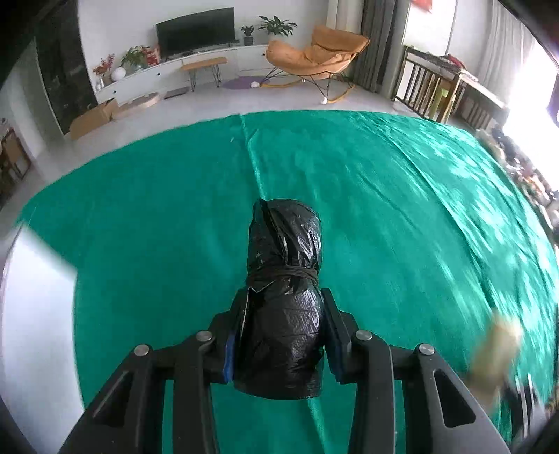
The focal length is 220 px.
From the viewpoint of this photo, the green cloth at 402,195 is 243mm away.
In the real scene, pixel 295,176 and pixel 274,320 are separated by 193mm, point to point.
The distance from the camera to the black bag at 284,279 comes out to 107mm.
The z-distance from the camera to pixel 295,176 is 249mm.
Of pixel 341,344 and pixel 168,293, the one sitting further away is pixel 168,293.
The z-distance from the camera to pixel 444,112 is 1268mm.
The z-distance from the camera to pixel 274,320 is 93mm.
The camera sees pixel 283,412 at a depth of 124mm.
